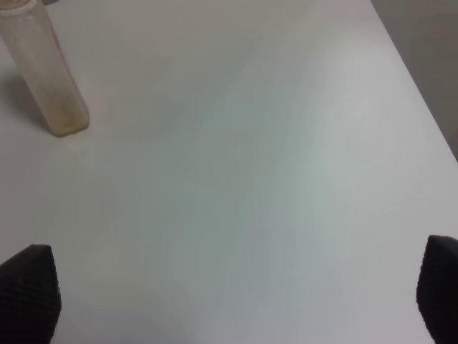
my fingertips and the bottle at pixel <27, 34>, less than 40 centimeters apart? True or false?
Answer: true
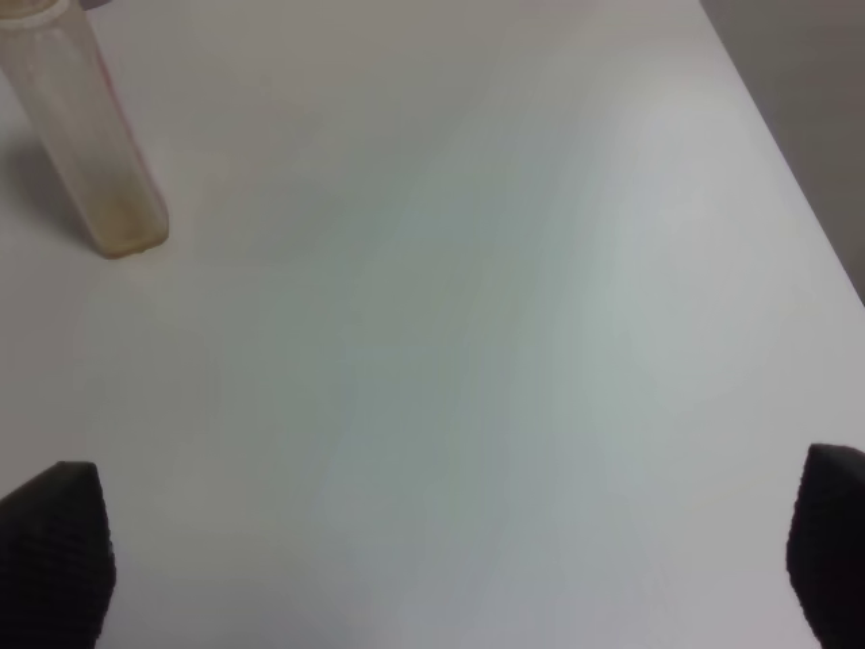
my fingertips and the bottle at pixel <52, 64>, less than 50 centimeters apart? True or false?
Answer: true
